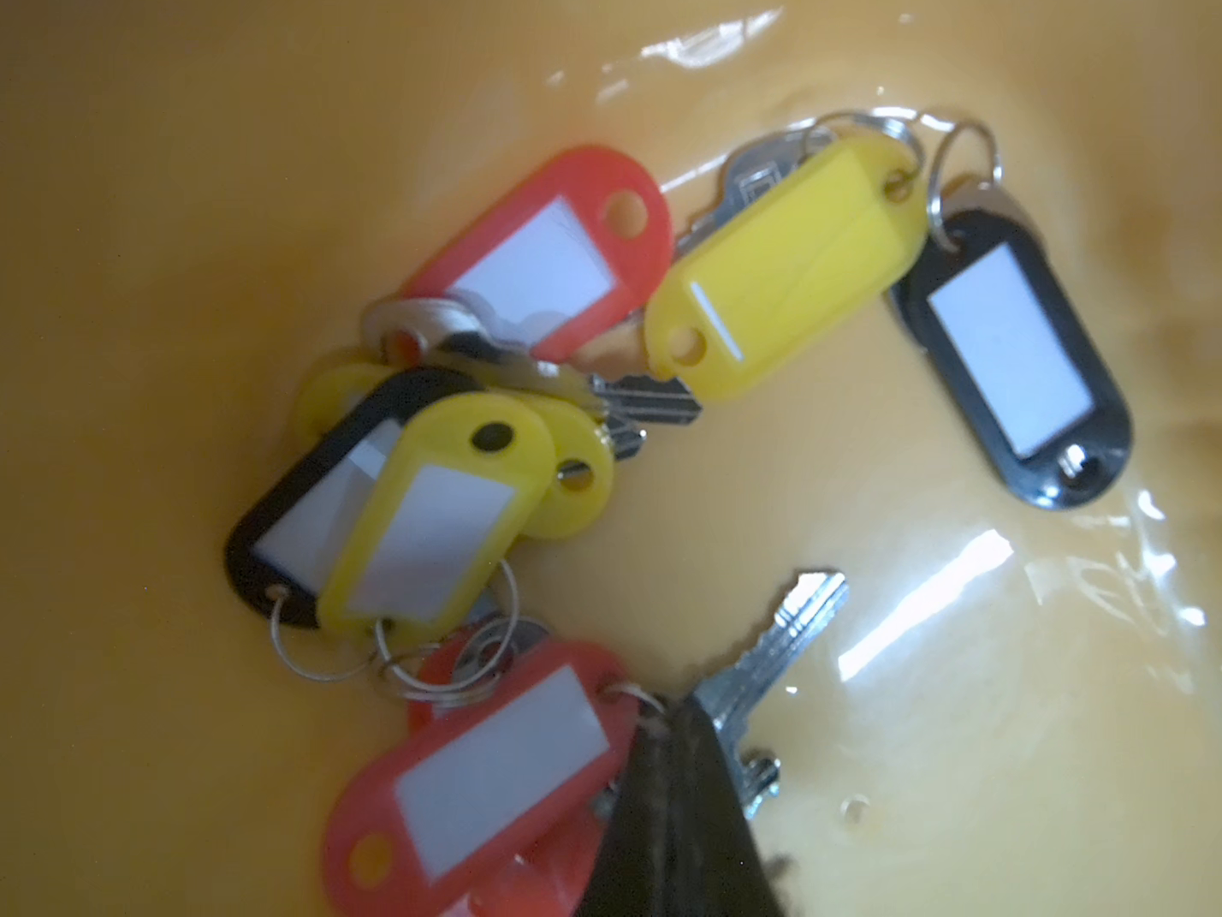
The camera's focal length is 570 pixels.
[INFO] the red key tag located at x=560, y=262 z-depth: 8.3cm
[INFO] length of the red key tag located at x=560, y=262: 3.2cm
